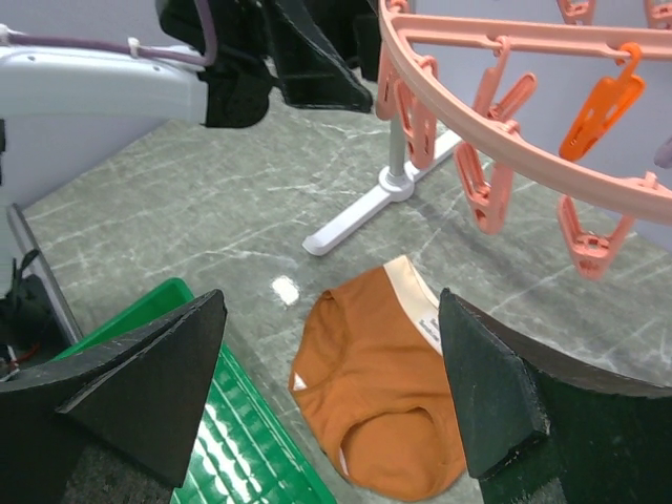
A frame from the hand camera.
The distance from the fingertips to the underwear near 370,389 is 40.4 centimetres.
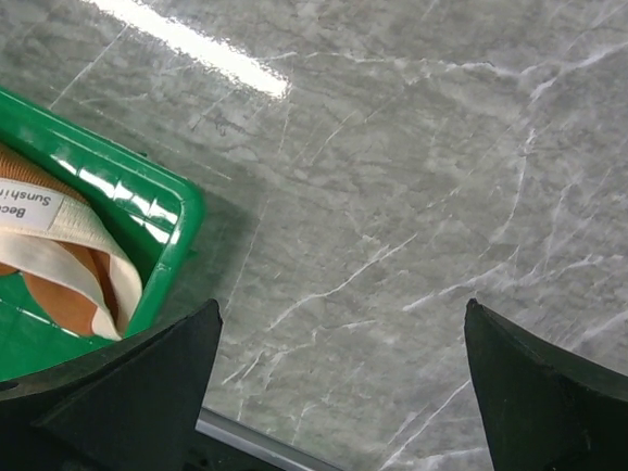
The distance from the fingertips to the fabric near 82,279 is 19.9 centimetres.
